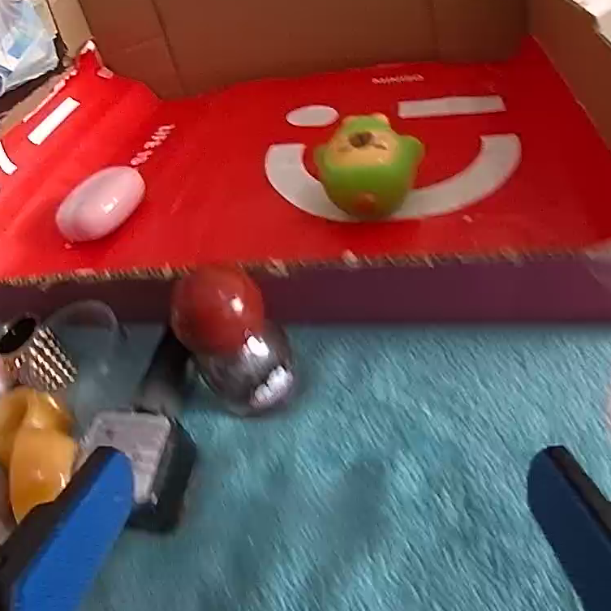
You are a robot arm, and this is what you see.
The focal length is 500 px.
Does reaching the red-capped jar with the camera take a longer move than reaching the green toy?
no
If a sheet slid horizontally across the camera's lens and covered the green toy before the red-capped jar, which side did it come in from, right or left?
right
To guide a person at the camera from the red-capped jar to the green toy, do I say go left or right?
right
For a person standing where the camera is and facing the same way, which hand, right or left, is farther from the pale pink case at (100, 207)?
right
